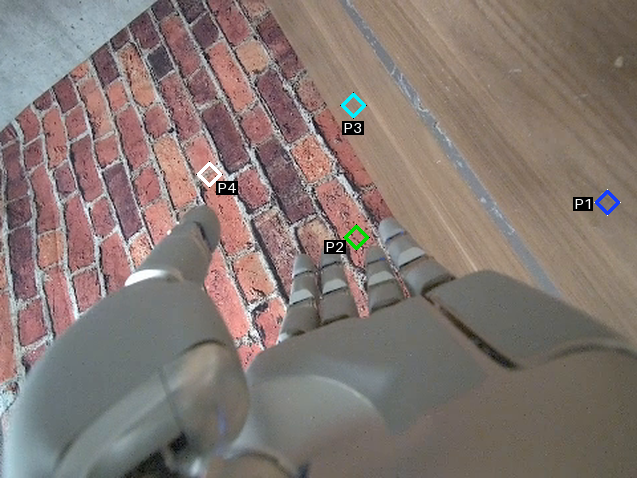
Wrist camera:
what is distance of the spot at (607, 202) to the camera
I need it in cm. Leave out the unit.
18.1
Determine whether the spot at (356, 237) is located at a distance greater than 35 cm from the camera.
yes
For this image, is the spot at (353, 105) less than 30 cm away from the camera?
no
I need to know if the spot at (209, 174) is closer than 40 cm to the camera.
no
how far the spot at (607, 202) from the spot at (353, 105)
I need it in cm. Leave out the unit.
35.7
